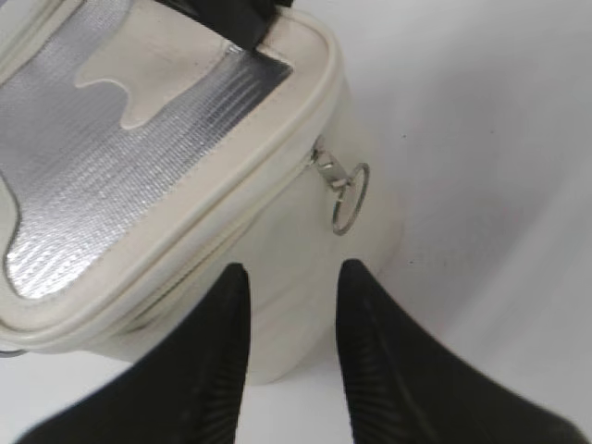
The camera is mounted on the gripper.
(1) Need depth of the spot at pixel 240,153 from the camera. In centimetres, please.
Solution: About 12.7 centimetres from the camera.
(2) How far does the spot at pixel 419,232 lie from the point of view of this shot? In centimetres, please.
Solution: Close to 25.4 centimetres.
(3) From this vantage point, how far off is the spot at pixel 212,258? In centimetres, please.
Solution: Roughly 13.7 centimetres.
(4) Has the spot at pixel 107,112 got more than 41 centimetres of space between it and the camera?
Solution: Nope
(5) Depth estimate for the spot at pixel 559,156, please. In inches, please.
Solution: It's about 9.5 inches away.
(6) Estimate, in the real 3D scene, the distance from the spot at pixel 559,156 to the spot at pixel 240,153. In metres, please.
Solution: Around 0.193 metres.
